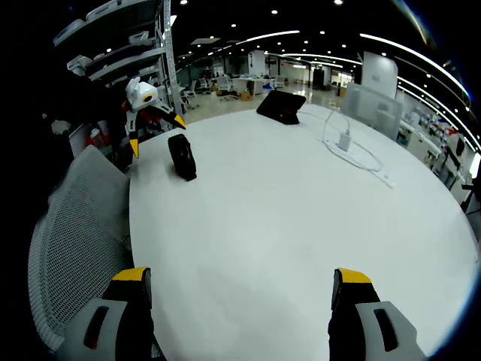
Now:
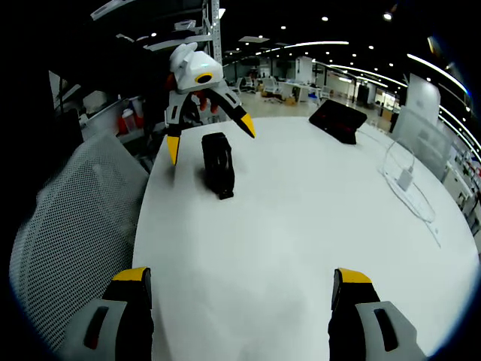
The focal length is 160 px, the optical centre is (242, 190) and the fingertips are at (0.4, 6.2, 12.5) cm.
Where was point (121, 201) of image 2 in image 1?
[112, 204]
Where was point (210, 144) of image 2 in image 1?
[174, 143]
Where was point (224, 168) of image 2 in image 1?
[186, 158]
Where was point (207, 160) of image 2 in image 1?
[173, 154]
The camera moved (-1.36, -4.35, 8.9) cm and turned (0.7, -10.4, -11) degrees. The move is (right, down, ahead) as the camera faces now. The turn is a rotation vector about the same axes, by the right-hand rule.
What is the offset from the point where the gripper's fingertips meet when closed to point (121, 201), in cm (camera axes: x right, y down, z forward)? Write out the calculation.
Match in image 1: (112, 204)
Lens distortion: too large to triangulate
Depth ≈ 23.4 cm
Right of the camera ≈ -22.4 cm
Down from the camera ≈ 2.1 cm
Offset = (right, down, depth) − fingertips = (-22.4, 2.1, 23.4) − (0.4, 6.2, 12.5) = (-22.8, -4.1, 10.9) cm
Is that point where the fingertips would close? no
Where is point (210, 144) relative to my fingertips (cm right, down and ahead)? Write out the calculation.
Match in image 1: (174, 143)
Lens distortion: small
Without the rotation = (174, 143) rotated by (-0.7, 10.4, 11) degrees = (215, 139)
Disparity in x = 215 − 210 = 5 px, too small to triangulate
Depth ≈ 25.6 cm
Right of the camera ≈ -5.2 cm
Down from the camera ≈ -7.7 cm
Offset = (right, down, depth) − fingertips = (-5.2, -7.7, 25.6) − (0.4, 6.2, 12.5) = (-5.6, -13.9, 13.1) cm
Is that point where the fingertips would close? no
